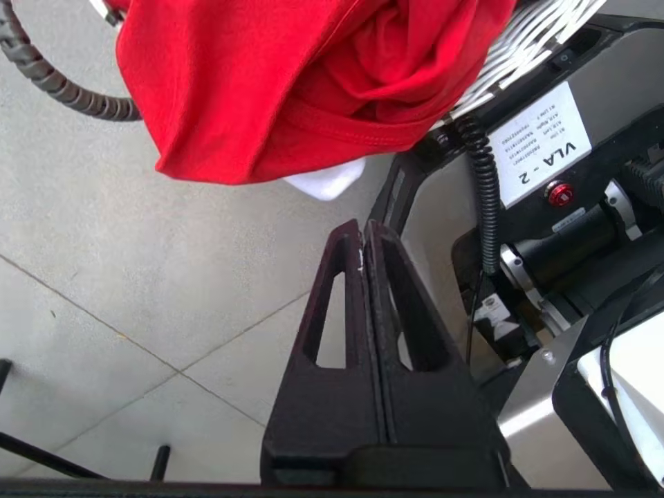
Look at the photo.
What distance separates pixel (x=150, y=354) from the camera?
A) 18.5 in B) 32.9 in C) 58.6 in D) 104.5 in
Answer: B
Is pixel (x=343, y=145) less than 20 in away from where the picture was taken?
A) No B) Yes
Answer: B
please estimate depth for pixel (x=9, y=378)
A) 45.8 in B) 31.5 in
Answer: B
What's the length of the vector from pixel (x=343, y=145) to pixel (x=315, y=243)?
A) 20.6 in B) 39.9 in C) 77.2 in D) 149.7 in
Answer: A
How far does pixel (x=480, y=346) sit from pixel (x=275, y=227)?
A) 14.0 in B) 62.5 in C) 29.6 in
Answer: A
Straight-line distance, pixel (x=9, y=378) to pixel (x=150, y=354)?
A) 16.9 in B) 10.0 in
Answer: B
